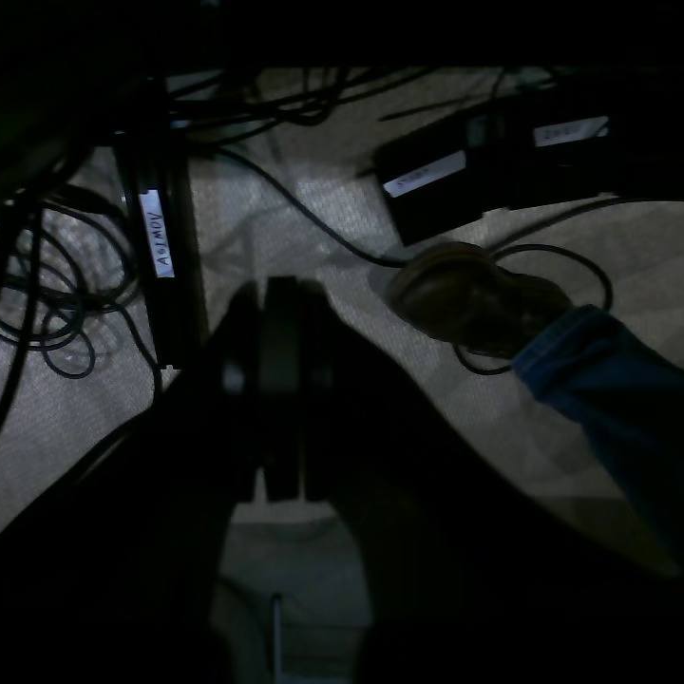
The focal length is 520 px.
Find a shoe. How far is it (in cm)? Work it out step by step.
Location: (465, 294)
Opposite edges: (455, 345), (495, 263)
Apparent span = √((495 − 455)² + (345 − 263)²) = 91 px
Actual span ≈ 9.4 cm
Depth = focal length × actual span ÷ apparent span = 520 × 9.4 ÷ 91 = 53.7 cm
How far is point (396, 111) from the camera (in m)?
0.502
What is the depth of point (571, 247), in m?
0.587
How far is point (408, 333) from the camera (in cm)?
64.7
